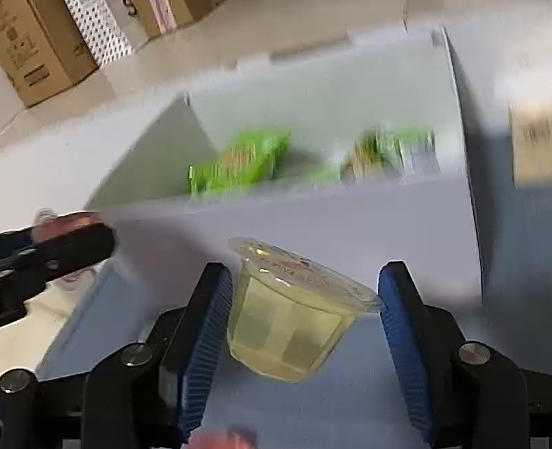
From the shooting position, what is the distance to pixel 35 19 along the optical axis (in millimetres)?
669

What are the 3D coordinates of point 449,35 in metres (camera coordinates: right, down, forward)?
(0.153, -0.162, 0.320)

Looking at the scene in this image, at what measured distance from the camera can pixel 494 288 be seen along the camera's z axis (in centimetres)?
25.8

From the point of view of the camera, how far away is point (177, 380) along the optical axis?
76 millimetres

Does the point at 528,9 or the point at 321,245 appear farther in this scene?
the point at 528,9

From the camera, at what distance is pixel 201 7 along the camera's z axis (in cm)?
74.4

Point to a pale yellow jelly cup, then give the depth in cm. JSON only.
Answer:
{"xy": [292, 323], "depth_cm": 11.0}

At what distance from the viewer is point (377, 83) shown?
37.3cm

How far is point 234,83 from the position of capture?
1.379ft

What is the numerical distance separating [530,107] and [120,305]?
0.410 m

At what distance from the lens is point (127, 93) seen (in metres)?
0.517

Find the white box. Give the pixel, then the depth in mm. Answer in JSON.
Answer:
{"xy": [323, 234], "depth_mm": 241}

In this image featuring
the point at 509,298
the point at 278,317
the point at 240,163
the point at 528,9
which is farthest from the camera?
the point at 240,163

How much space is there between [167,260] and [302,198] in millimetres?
136

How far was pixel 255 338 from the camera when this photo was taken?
0.119 m

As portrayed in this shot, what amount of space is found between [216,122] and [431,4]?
0.865 feet

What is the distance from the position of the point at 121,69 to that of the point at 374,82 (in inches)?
19.78

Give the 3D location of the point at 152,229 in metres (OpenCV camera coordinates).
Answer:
(-0.086, 0.005, 0.285)

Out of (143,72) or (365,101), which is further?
(143,72)
